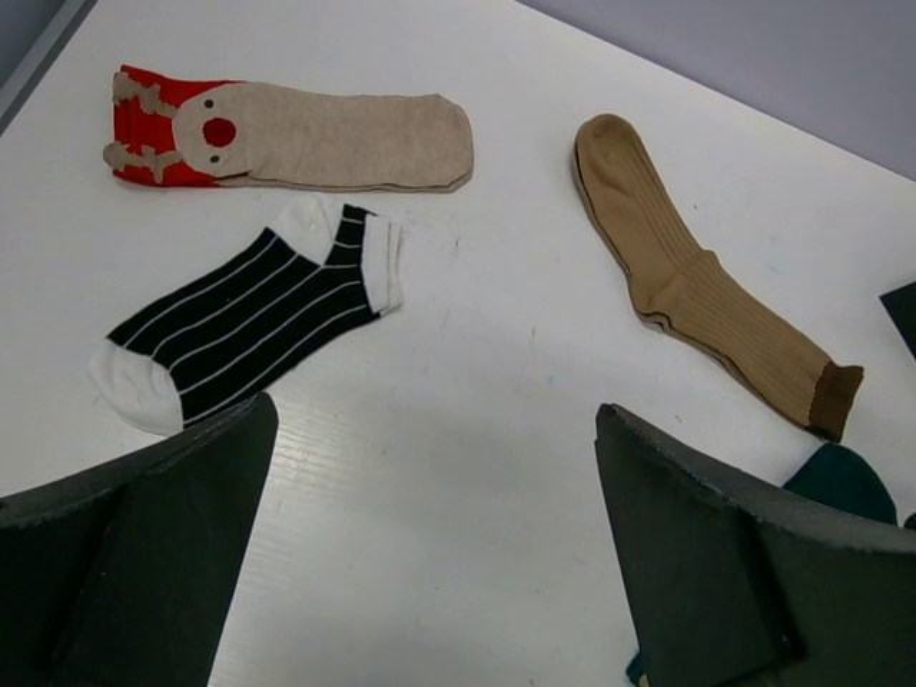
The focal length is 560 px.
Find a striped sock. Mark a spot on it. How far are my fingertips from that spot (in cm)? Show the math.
Where the fingertips would meet: pixel (433, 413), depth ≈ 14.9 cm
Striped sock: pixel (215, 342), depth ≈ 33.6 cm
Forward = object depth − fingertip depth = 33.6 − 14.9 = 18.7 cm
Right of the fingertips ≈ -13.9 cm
Down from the fingertips ≈ -2.0 cm
Distance = √(forward² + right² + down²) = √(18.7² + (-13.9)² + (-2.0)²) = 23.4 cm
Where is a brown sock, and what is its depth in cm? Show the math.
Position in the image: (681, 292)
Edges: (575, 158), (841, 437)
Span in pixels = √((841 − 575)² + (437 − 158)²) = 385 px
Physical span ≈ 30.0 cm
Distance from the camera = focal length × physical span / span in pixels = 560 × 30.0 / 385 = 43.6 cm
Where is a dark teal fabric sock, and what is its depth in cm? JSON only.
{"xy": [835, 478], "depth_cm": 42.7}
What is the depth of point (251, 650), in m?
0.30
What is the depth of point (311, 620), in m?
0.31
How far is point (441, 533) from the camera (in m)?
0.35
